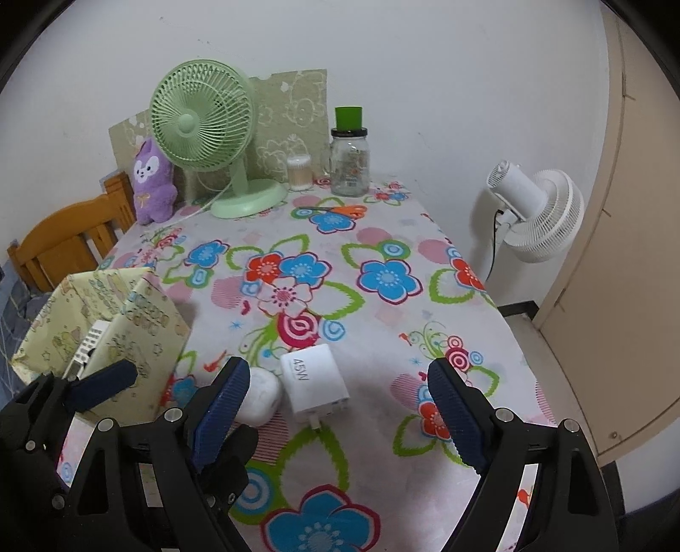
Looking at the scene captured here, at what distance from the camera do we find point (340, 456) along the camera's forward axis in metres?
0.174

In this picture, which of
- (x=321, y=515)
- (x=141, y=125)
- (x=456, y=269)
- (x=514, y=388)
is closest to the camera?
(x=321, y=515)

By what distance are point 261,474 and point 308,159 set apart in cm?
55.6

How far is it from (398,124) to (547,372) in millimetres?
1228

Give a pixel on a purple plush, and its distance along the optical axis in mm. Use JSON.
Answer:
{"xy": [152, 187], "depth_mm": 456}

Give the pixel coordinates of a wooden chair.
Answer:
(63, 246)

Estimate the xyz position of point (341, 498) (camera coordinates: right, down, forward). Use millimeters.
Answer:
(3, 153, 148)

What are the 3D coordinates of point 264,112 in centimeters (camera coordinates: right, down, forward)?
(-17.0, -41.2, 48.5)

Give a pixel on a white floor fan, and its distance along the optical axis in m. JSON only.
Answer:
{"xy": [535, 212], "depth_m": 0.502}

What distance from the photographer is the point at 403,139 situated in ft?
1.855

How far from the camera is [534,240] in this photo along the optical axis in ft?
1.637

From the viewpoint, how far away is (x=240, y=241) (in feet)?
1.329

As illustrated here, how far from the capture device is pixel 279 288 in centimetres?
31.5

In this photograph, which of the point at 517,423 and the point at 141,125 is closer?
the point at 517,423

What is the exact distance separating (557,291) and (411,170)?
0.955 m

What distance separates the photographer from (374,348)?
24.9 cm

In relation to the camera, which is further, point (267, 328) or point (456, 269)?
point (456, 269)

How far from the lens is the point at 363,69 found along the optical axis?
0.435 meters

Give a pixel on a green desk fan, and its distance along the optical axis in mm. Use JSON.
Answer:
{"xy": [204, 131], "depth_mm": 321}

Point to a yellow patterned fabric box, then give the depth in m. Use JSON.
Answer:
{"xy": [114, 322], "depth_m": 0.153}

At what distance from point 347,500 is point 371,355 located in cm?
13.6

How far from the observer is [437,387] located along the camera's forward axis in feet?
0.335

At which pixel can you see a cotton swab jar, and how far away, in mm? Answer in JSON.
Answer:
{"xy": [299, 171], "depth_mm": 527}
